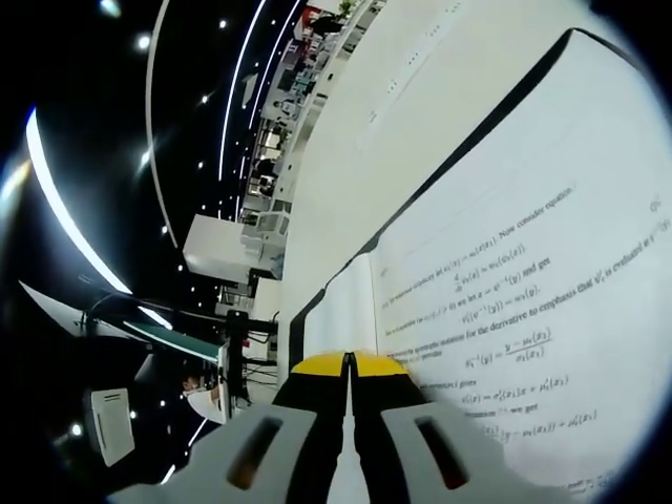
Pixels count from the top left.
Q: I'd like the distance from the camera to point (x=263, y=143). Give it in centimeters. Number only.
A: 469.4
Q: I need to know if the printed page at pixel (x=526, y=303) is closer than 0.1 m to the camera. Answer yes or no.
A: Yes.
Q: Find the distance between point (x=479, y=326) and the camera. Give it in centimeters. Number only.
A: 6.1
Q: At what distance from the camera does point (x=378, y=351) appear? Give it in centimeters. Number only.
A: 11.2
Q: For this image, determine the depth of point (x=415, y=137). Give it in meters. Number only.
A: 0.134
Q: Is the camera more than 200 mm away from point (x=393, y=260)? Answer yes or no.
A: No.
